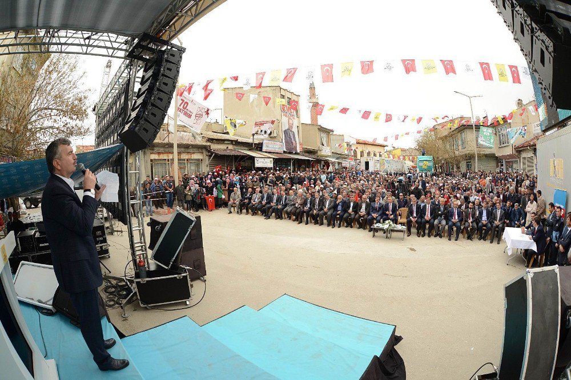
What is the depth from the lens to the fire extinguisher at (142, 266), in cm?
513.3
